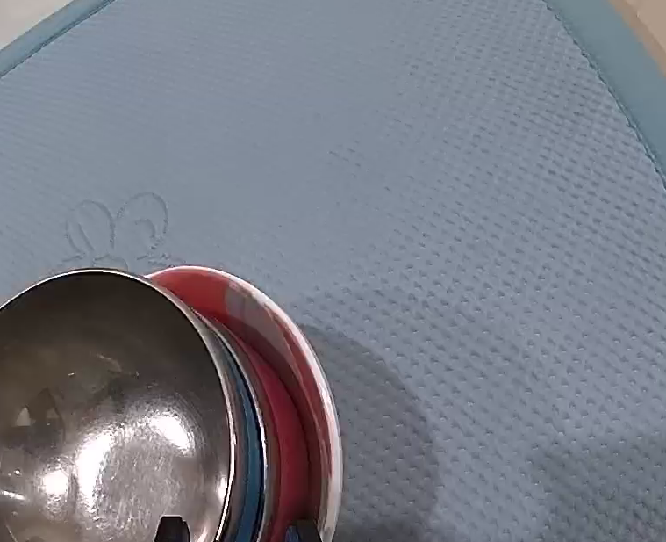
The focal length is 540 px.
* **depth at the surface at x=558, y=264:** 20.5 centimeters
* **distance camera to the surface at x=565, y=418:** 18.4 centimeters
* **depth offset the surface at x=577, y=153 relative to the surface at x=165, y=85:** -7.8 centimeters
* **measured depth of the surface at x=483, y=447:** 18.8 centimeters
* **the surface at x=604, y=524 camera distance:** 16.7 centimeters
